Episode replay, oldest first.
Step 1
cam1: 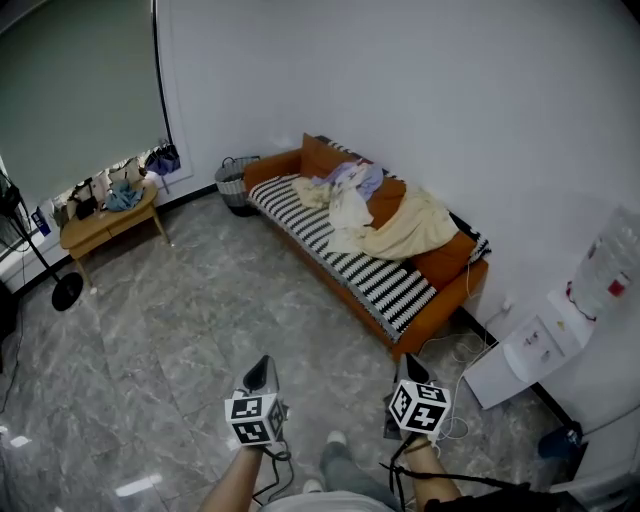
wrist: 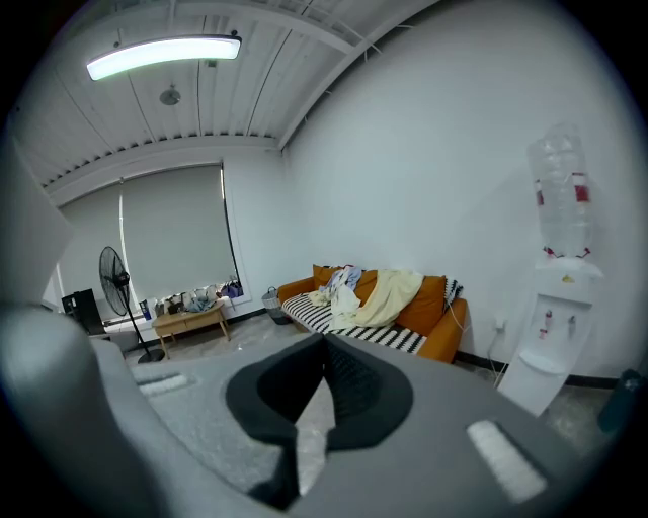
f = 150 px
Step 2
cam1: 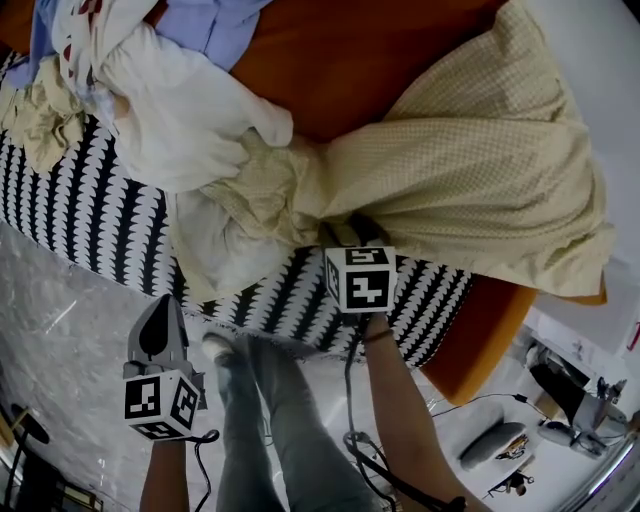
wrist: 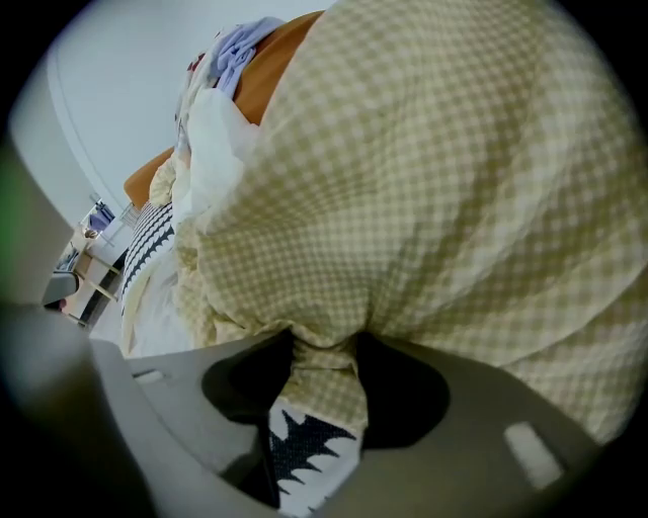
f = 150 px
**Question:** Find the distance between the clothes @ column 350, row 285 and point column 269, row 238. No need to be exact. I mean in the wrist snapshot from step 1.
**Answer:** 5 ft.

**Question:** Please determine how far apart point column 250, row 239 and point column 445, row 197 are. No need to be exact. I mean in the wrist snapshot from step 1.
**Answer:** 8 ft.

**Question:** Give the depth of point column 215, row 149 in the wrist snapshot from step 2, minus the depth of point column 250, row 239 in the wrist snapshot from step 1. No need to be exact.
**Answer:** -7 ft.

